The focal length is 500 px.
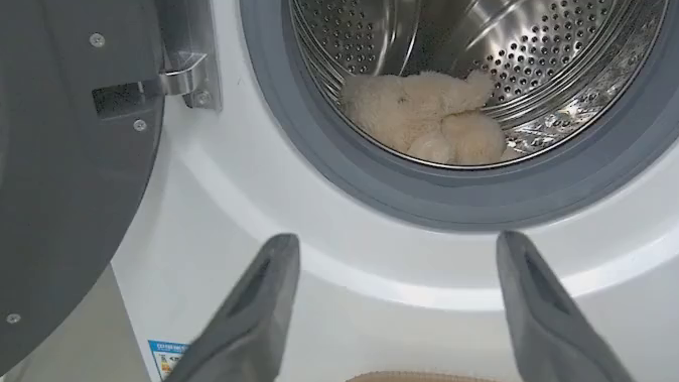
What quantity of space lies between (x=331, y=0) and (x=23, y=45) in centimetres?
48.4

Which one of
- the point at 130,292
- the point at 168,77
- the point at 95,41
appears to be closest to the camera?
the point at 95,41

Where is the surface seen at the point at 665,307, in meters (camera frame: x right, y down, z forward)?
(0.300, 0.108, 0.414)

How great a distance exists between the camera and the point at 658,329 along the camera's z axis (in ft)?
1.408

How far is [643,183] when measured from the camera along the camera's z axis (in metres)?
0.374

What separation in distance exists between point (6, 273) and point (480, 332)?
37.6 centimetres

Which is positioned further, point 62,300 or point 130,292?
point 130,292

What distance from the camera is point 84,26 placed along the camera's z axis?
0.295m

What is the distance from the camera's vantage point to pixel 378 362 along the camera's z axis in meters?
0.509

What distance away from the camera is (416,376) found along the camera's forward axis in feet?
1.588

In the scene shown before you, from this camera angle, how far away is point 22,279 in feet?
1.116

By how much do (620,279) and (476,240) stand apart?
13.4 centimetres

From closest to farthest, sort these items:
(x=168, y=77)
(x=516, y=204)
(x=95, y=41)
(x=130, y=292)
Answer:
1. (x=95, y=41)
2. (x=168, y=77)
3. (x=516, y=204)
4. (x=130, y=292)

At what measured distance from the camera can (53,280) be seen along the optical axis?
353 millimetres

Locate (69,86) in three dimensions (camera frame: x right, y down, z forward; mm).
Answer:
(-152, -59, 304)

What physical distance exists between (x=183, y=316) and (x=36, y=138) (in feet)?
0.838

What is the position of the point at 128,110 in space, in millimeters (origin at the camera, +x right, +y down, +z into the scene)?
(-131, -50, 331)

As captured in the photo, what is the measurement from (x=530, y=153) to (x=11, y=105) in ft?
1.312

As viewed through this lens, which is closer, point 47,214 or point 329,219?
point 47,214

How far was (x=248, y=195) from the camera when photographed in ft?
1.435

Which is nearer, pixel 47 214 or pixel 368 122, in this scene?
pixel 47 214

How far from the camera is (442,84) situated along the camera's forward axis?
0.542m

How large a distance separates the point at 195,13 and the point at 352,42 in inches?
15.97
